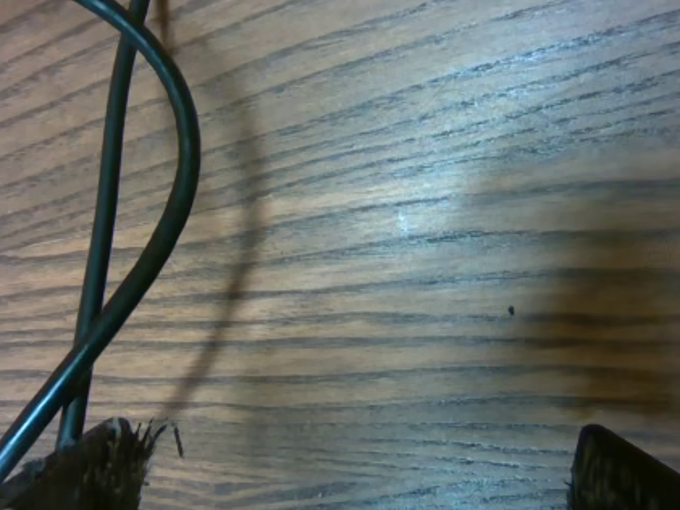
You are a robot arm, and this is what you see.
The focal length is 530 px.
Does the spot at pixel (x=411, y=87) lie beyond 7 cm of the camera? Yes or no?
Yes
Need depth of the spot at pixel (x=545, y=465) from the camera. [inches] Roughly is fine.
That's 4 in.
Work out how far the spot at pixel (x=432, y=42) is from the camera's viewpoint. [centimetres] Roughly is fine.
About 11 cm.
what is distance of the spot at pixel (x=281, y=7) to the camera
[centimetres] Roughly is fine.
The depth is 12 cm.
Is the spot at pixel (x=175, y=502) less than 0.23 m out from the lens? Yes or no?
Yes
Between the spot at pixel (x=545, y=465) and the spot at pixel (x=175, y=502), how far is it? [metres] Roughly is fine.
About 0.10 m.
